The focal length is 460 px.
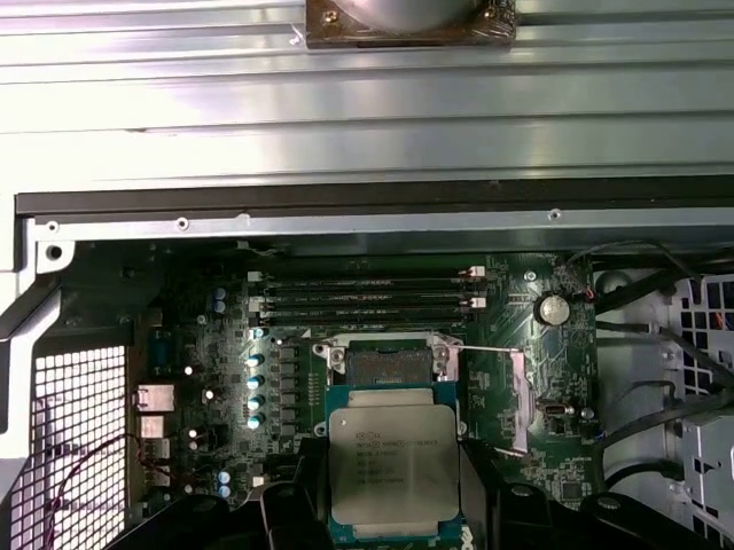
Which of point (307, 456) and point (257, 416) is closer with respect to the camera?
point (307, 456)

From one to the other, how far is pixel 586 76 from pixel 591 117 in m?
0.032

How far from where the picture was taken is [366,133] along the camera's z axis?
342 millimetres

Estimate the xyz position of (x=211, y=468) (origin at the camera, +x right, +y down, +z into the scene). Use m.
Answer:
(-0.106, 0.128, 0.308)

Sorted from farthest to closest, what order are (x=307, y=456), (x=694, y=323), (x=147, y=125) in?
(x=147, y=125) > (x=694, y=323) > (x=307, y=456)

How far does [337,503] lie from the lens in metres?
0.144

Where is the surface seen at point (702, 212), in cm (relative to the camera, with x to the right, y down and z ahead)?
(12.4, -2.5, 16.6)

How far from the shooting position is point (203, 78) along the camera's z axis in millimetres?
348

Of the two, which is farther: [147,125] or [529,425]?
[147,125]

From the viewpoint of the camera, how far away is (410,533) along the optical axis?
146 mm

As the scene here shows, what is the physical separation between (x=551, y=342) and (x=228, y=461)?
23.6 centimetres

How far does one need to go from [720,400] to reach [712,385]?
0.060m

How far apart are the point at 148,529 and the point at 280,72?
1.098ft

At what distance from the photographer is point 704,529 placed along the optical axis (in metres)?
0.298

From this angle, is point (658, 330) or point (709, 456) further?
point (658, 330)

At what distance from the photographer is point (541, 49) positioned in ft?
1.121

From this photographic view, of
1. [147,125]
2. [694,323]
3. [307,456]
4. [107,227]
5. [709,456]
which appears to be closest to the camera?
[307,456]

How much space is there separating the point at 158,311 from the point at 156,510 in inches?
5.06

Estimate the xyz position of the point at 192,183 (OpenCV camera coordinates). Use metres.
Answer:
(-0.132, -0.073, 0.342)

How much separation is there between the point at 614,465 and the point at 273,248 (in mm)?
281

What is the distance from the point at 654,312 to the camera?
326 millimetres

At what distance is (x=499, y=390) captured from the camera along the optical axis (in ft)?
1.013

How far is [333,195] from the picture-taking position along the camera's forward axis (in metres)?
0.167
